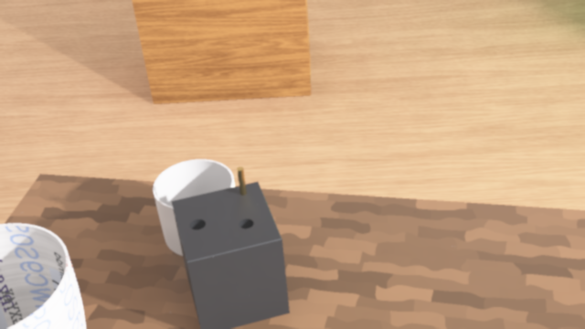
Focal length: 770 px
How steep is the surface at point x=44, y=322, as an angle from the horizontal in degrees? about 90 deg
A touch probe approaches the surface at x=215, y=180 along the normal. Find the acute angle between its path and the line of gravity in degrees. about 90 deg
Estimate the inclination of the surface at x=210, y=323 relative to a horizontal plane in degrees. about 90 deg
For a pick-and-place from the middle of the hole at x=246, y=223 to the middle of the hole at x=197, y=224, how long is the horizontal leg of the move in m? about 0.03 m
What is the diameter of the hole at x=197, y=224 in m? about 0.01 m
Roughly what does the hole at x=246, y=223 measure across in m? about 0.01 m
